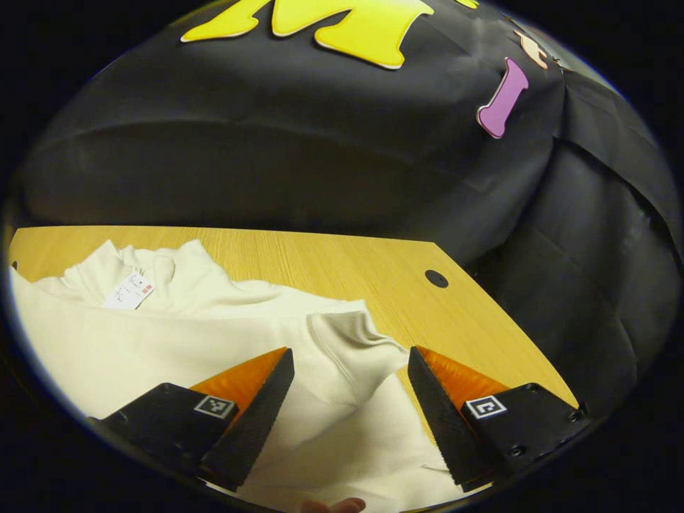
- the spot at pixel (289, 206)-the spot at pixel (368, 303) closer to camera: spot at pixel (368, 303)
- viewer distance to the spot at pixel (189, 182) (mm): 245
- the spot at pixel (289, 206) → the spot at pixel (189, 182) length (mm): 164
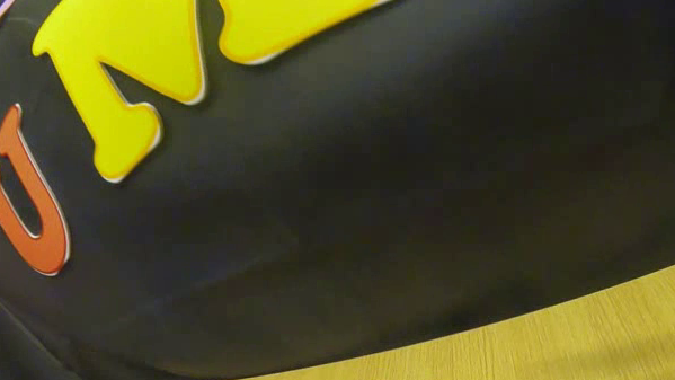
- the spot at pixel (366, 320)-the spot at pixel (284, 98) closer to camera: spot at pixel (284, 98)
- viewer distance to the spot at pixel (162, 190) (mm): 351
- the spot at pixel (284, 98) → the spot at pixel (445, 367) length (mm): 323
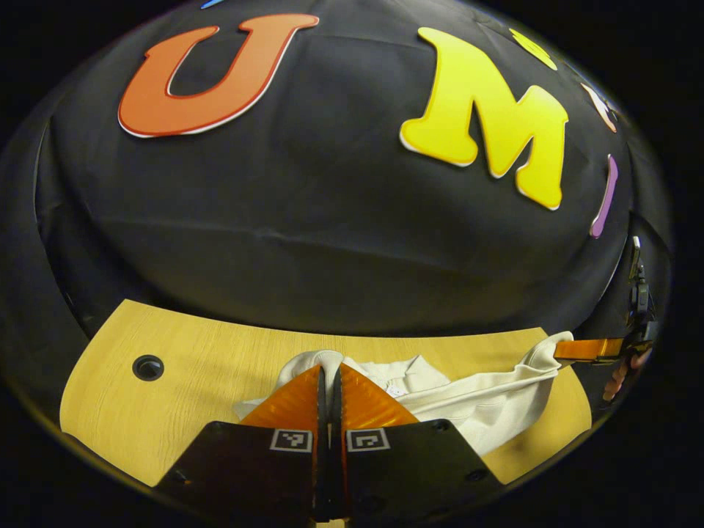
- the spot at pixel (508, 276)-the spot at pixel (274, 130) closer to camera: spot at pixel (274, 130)
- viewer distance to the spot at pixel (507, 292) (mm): 412
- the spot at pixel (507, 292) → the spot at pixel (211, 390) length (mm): 547
